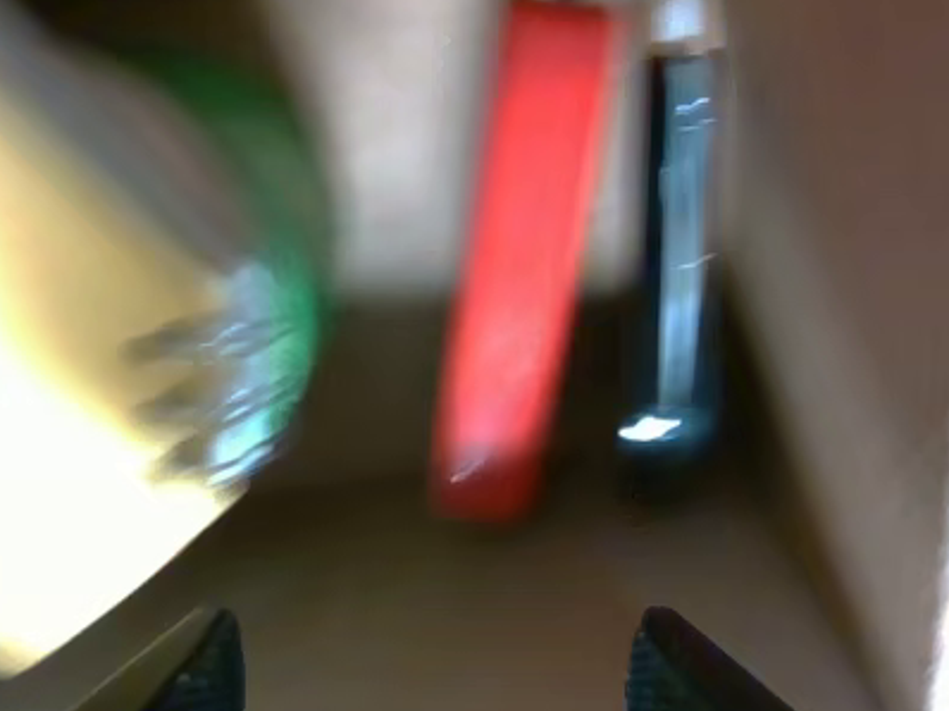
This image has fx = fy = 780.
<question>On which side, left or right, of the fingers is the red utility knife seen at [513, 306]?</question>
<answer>Right.</answer>
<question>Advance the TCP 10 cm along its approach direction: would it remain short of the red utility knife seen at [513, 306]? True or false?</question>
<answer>False.</answer>
